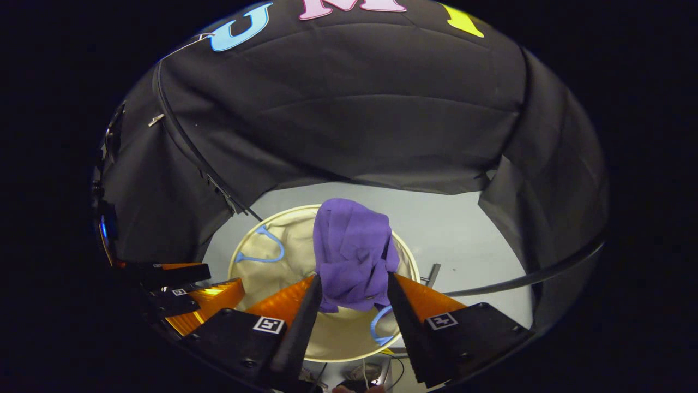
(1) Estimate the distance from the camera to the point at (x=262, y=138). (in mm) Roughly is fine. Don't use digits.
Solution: six hundred seventy-three millimetres
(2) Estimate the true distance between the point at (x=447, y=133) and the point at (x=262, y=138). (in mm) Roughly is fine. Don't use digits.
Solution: eight hundred twenty-seven millimetres
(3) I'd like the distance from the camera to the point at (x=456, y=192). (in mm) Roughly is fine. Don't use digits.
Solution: eight hundred fifty-seven millimetres
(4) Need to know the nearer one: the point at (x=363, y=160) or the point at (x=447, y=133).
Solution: the point at (x=447, y=133)
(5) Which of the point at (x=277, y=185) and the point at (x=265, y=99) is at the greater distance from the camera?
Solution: the point at (x=277, y=185)
